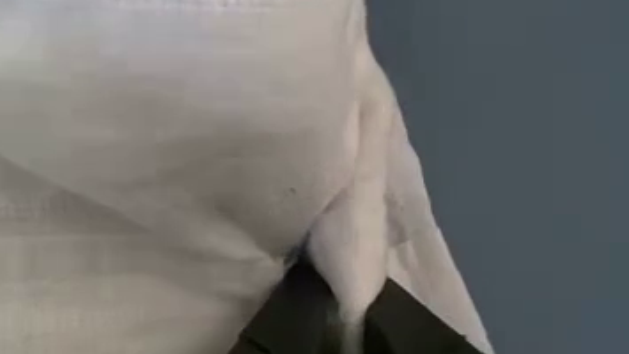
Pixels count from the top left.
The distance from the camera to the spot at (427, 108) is 5.5 in.
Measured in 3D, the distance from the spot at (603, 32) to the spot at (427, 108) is 2.6 in.
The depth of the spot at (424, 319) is 3.2 in.
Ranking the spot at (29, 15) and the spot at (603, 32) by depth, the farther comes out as the spot at (603, 32).
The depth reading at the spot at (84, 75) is 3.0 in.
